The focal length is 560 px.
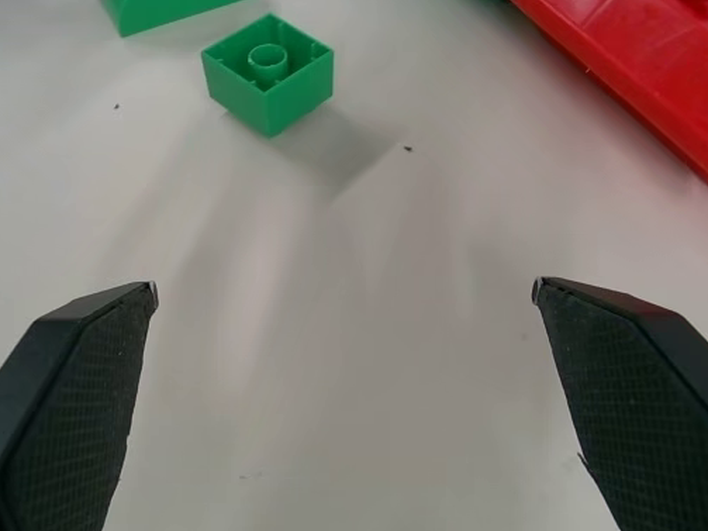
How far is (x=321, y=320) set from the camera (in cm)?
15.9

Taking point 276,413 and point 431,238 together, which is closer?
point 276,413

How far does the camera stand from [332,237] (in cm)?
17.5

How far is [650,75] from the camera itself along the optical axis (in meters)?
0.171

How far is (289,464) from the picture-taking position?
13.7cm

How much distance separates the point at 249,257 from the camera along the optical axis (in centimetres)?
17.1

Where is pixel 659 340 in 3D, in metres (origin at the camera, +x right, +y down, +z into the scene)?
(0.040, 0.010, 0.074)

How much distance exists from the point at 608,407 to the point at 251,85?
0.448 feet

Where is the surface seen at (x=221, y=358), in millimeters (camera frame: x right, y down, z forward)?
(-36, 25, 152)

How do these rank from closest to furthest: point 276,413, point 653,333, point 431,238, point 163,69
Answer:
1. point 653,333
2. point 276,413
3. point 431,238
4. point 163,69

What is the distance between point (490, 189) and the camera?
186 mm

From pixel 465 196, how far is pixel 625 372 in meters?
0.112

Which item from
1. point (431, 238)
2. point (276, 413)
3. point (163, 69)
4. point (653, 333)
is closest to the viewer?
point (653, 333)

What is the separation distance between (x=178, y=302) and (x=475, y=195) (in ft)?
0.329

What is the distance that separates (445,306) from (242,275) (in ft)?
0.199

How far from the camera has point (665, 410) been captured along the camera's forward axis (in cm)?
7.1

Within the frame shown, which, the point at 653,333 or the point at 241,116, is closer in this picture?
the point at 653,333

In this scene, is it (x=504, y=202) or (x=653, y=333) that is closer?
(x=653, y=333)

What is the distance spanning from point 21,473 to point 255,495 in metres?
0.083

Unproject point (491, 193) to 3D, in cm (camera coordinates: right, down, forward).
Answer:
(4.5, -2.4, 18.5)

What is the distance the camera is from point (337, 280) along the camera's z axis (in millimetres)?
166

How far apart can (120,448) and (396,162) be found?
13.6 centimetres

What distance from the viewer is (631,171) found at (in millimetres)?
193
